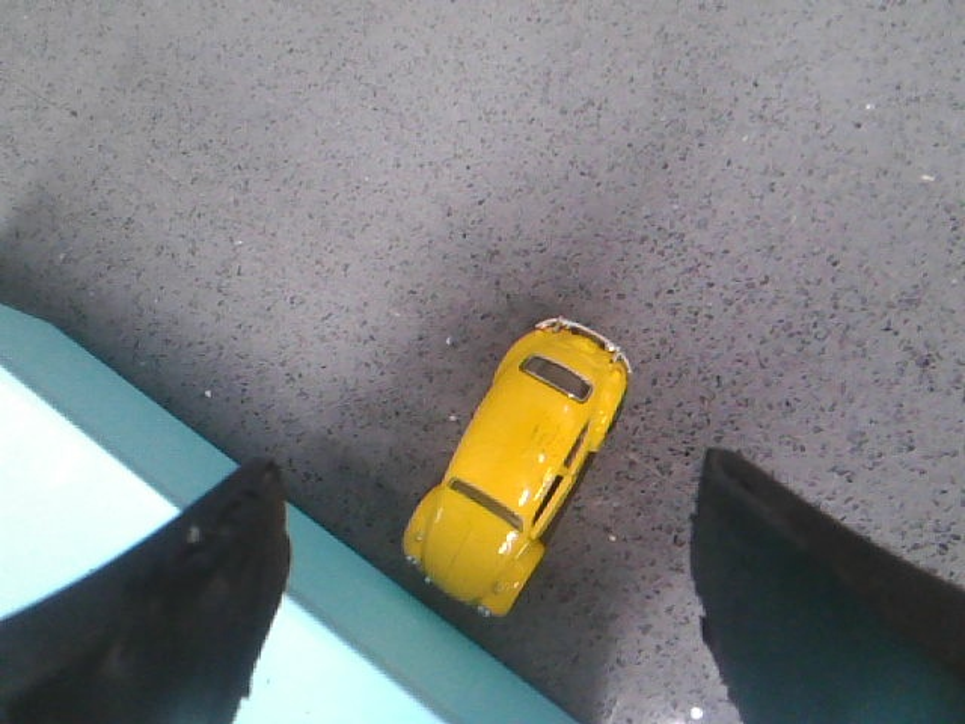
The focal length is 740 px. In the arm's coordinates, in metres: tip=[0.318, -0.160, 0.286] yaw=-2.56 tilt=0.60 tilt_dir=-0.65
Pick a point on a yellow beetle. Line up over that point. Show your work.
Yellow beetle: at (477, 528)
Where the gripper would land: (567, 513)
Gap right in the image ≈ -0.029 m
Gap up in the image ≈ -0.005 m
Image right, in the arm's axes = (cos(yaw), sin(yaw)) = (cos(-2.56), sin(-2.56)) = (-0.836, -0.549)
Image up, in the arm's axes = (-sin(yaw), cos(yaw)) = (0.549, -0.836)
Move = gap right * image right + gap up * image up = -0.029 * (-0.836, -0.549) + (-0.005) * (0.549, -0.836) = (0.021, 0.020) m
Goal = tip + move = (0.318, -0.160) + (0.021, 0.020) = (0.339, -0.140) m
Distance to move = sqrt(0.021^2 + 0.020^2) = 0.029 m
Already lined up (within 0.02 m)? 0.029 >= 0.02, so no
